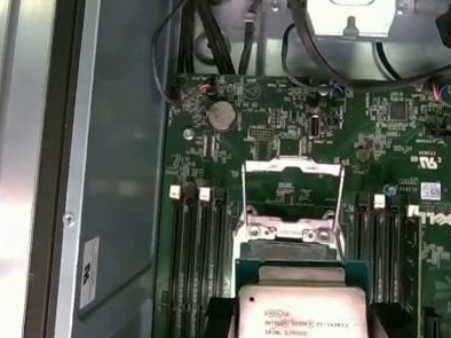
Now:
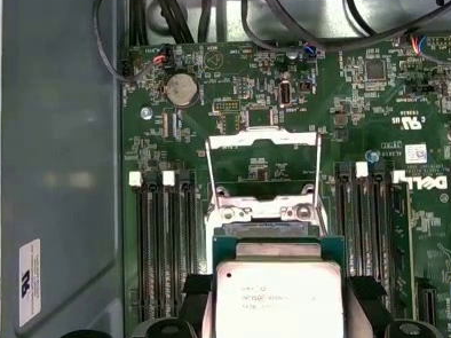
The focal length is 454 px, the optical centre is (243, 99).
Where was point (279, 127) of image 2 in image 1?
[308, 157]
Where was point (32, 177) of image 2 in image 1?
[98, 184]
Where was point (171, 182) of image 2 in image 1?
[206, 198]
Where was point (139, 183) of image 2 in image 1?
[177, 196]
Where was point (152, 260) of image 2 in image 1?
[183, 267]
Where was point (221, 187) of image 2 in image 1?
[250, 206]
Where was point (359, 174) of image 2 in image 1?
[377, 205]
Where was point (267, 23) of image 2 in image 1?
[302, 61]
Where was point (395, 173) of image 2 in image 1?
[410, 207]
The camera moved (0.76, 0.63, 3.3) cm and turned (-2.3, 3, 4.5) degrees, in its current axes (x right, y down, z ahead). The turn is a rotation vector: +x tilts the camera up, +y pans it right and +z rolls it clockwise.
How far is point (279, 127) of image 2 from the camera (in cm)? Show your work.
Match in image 1: (308, 157)
Lens distortion: small
With the camera's turn undone = (308, 157) rotated by (2.3, -3, -4.5) degrees = (287, 134)
Disparity in x = 287 - 279 = 8 px, too small to triangulate
Estimated depth ≈ 28.8 cm
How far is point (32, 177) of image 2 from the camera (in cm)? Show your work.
Match in image 1: (98, 184)
Lens distortion: small
With the camera's turn undone = (98, 184) rotated by (2.3, -3, -4.5) degrees = (79, 179)
Disparity in x = 79 - 32 = 47 px
Pixels from centre = 79 - 243 = -164 px
Depth = (focal length * move right - pixels from centre * move ahead) / disparity = (454 * 0.76 - (-164) * 3.3) / 47 = (345.04 - (-541.2)) / 47 = 886.24 / 47 = 18.9 cm
